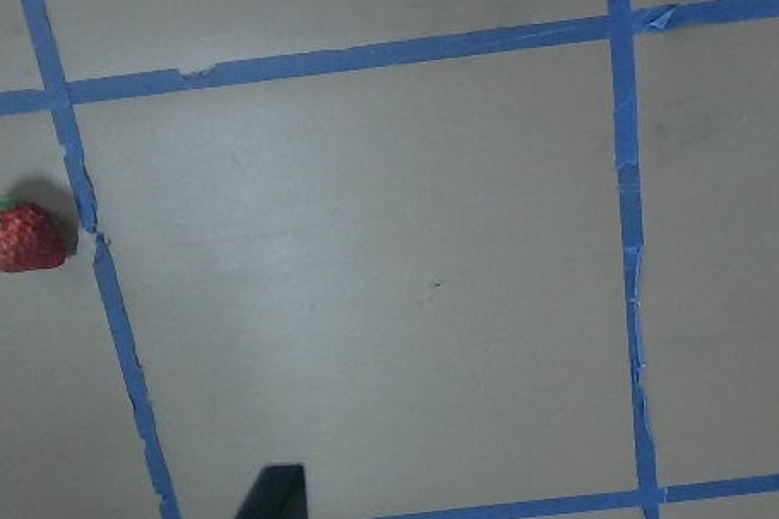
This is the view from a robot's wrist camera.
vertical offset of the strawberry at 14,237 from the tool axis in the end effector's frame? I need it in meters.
0.022 m up
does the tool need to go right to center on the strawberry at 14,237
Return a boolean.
False
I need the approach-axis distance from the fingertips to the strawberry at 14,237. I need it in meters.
Roughly 0.169 m
